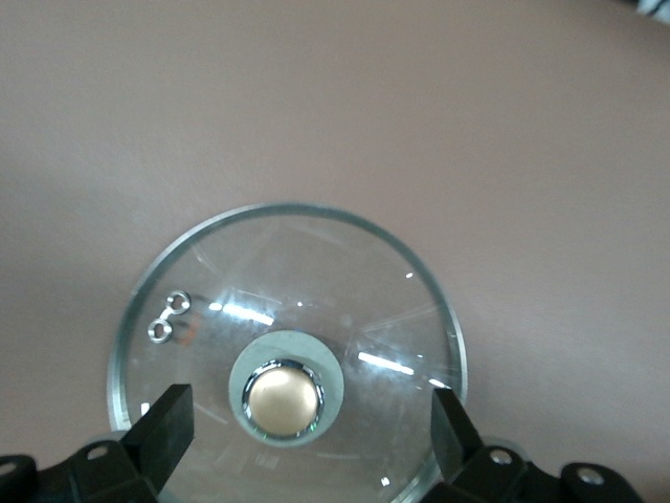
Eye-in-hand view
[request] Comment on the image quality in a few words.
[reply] Slightly soft and grainy, with bright reflections
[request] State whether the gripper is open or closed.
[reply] Open
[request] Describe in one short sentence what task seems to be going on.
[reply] The gripper seems to be reaching for a glass lid by its knob.
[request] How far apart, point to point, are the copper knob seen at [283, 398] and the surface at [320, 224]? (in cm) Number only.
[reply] 12.3
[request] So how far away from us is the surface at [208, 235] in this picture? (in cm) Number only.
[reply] 28.0
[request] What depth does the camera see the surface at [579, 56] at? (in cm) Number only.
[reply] 31.4
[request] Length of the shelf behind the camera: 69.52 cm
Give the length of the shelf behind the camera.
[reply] 69.52 cm
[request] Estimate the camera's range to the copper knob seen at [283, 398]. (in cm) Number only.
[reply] 21.5
